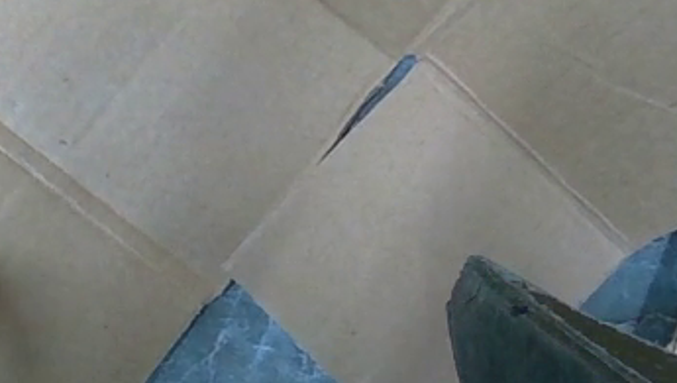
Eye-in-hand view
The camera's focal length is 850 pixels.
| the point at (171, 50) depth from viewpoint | 17 cm. |
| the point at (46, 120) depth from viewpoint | 16 cm. |
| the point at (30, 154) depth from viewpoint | 16 cm. |
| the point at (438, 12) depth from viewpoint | 16 cm. |
